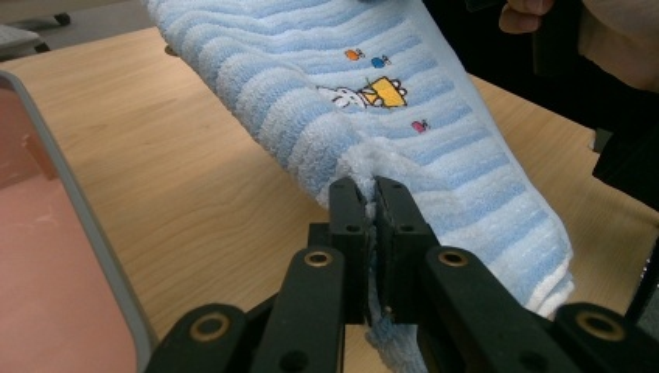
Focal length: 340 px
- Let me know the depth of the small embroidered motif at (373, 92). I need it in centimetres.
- 19.0 cm.
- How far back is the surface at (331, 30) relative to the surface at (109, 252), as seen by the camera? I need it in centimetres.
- 7.0 cm.
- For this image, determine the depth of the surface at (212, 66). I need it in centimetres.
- 14.5 cm.
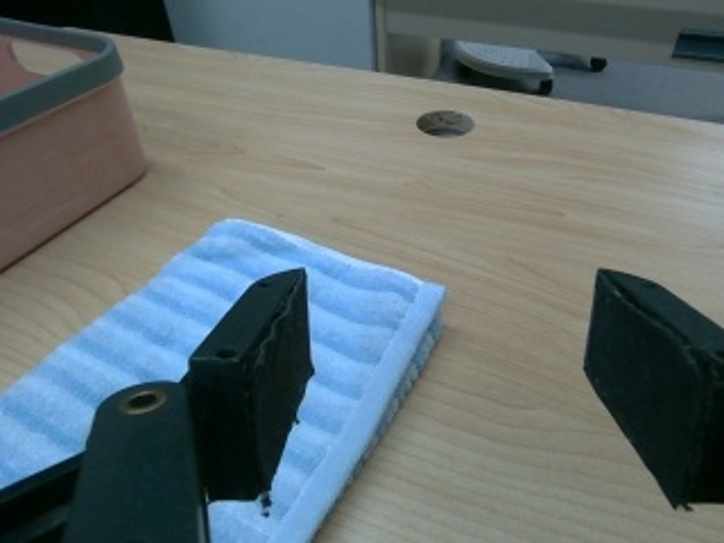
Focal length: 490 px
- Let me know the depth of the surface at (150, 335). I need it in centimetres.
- 23.9 cm.
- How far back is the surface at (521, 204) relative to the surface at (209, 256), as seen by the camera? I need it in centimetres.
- 4.8 cm.
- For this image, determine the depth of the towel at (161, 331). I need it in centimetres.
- 24.0 cm.
